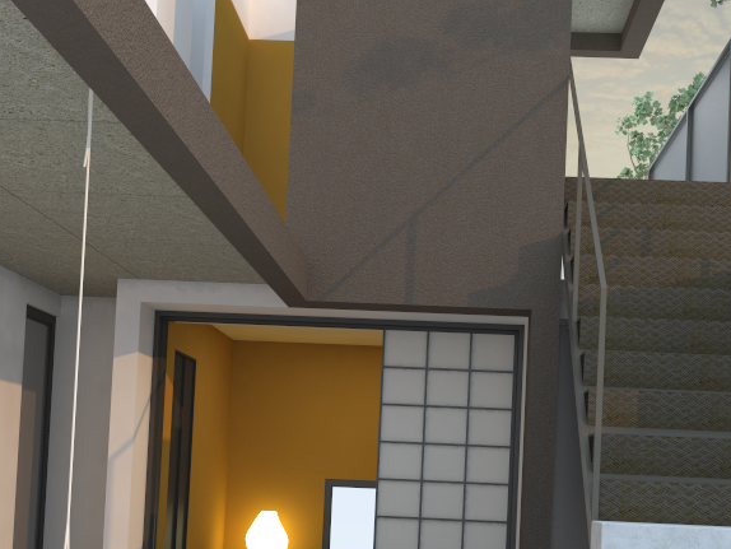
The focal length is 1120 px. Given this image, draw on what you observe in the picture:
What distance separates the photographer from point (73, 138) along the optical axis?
14.7 ft

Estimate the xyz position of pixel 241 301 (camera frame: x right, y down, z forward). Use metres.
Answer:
(-0.82, 0.18, 7.50)

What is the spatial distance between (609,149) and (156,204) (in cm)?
1521

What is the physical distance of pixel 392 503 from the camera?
7.64 meters

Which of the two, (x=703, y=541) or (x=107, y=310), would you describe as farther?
(x=107, y=310)

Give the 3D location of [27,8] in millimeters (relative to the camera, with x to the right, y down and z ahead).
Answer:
(-824, -640, 2919)

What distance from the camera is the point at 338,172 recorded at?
287 inches

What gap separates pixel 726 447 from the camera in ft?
16.8

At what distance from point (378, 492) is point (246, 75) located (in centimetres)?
494

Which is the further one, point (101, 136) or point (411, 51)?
point (411, 51)

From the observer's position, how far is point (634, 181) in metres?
7.40

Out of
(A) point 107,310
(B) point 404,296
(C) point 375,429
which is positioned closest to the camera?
(B) point 404,296

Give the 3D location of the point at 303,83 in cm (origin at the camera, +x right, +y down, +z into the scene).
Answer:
(-39, -119, 741)

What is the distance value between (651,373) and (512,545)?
2.21m

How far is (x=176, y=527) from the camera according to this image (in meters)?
8.57

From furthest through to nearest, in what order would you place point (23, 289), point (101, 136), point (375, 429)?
point (375, 429) → point (23, 289) → point (101, 136)

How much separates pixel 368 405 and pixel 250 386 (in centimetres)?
113

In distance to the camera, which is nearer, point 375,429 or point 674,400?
point 674,400

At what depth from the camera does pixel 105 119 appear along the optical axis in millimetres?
4234

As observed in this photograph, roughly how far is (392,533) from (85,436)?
7.85 ft

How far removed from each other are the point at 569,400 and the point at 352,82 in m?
2.48

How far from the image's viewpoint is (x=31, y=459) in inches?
313

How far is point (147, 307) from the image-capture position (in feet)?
25.3
